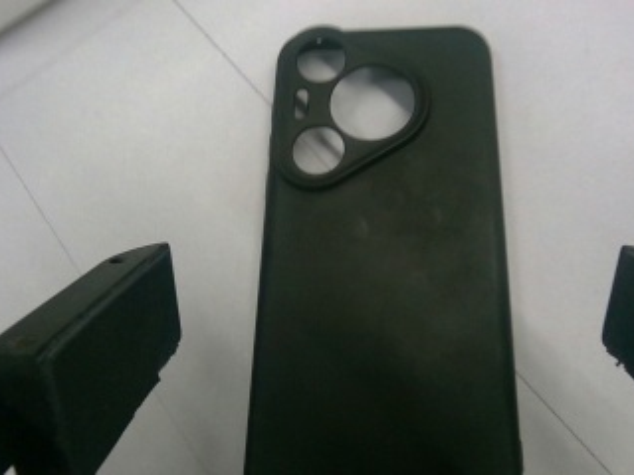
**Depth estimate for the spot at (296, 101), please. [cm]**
15.3 cm

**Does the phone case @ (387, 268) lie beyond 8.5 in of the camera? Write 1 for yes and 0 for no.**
0

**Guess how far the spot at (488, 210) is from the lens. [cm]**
13.3 cm

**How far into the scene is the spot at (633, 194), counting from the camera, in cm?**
13.4 cm

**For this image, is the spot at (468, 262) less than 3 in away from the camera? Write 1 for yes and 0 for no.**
0

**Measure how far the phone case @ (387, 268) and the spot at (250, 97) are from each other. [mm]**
86 mm

